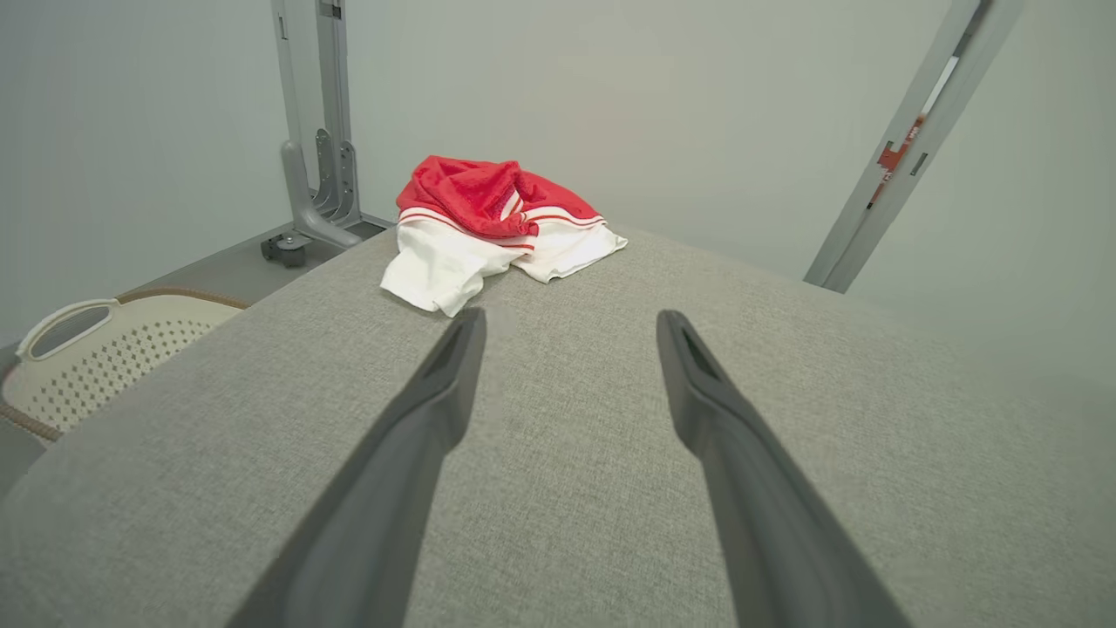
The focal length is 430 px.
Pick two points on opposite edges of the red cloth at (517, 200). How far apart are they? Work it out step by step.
Actual size ≈ 20.1 cm
Endpoints: (401, 192), (590, 206)
Size in pixels = √((590 − 401)² + (206 − 192)²) = 190 px
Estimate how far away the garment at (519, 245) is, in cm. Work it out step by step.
Actual size ≈ 17.5 cm
Endpoints: (398, 223), (597, 260)
Size in pixels = √((597 − 398)² + (260 − 223)²) = 202 px
Distance from the camera = focal length × actual size / size in pixels = 430 × 17.5 / 202 = 37.3 cm
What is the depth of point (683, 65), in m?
0.654
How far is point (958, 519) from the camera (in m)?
0.224
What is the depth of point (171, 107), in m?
0.594
